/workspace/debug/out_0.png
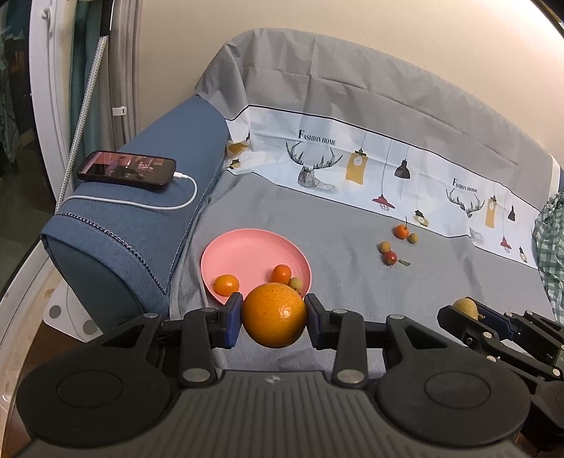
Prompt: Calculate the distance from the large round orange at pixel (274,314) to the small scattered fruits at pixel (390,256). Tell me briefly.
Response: Straight line: 526 millimetres.

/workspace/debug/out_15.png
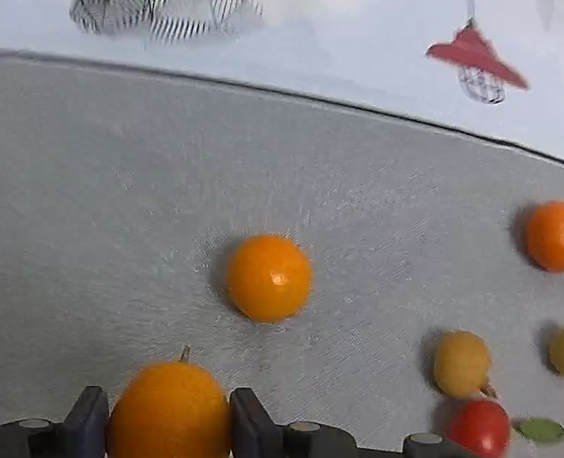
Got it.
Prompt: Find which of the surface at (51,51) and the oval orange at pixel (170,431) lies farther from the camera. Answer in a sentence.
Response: The surface at (51,51) sits farther back.

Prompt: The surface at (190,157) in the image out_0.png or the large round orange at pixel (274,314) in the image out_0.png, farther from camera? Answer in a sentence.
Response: The surface at (190,157) in the image out_0.png is more distant.

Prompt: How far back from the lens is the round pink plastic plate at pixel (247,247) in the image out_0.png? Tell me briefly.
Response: 520 millimetres, roughly.

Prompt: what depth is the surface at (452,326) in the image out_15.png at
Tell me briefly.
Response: Around 275 millimetres.

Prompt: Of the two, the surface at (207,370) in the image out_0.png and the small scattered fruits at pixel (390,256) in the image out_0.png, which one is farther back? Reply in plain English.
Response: Farther: the small scattered fruits at pixel (390,256) in the image out_0.png

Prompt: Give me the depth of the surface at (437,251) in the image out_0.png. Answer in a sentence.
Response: It's 646 millimetres away.

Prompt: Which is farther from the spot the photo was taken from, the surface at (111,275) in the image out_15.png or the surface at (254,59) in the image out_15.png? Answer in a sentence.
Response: The surface at (254,59) in the image out_15.png is the farther one.

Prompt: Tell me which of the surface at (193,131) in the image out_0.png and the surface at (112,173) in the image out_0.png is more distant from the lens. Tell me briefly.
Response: Probably the surface at (193,131) in the image out_0.png.

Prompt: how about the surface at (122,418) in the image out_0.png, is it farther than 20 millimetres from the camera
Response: Yes

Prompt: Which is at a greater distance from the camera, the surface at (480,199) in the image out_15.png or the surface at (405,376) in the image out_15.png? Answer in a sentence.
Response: The farther one is the surface at (480,199) in the image out_15.png.

